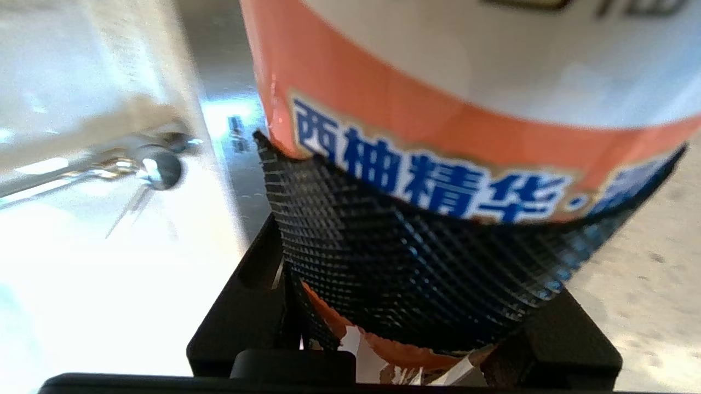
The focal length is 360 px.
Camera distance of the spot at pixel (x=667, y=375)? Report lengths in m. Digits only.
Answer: 0.129
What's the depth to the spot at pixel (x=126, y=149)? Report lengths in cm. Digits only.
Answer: 40.5
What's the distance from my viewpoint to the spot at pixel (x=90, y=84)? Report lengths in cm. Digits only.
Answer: 41.8
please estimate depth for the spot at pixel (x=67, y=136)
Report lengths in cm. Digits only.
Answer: 41.3
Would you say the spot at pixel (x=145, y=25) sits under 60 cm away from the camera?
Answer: Yes.
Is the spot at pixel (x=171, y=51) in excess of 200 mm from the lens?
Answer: Yes.
